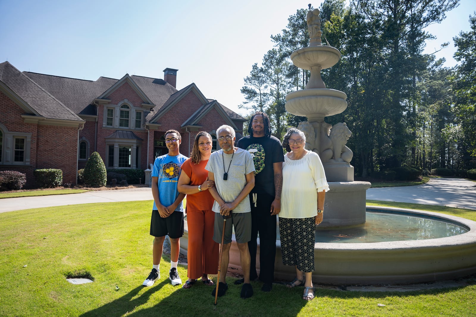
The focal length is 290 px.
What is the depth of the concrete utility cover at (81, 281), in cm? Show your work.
Edges: (67, 281), (92, 280)
Actual size: about 31.7 cm
Size in pixels = sqrt((92 - 67)^2 + (281 - 280)^2) = 25 px
Distance from the camera = focal length * actual size / size in pixels = 290 * 31.7 / 25 = 367.7 cm
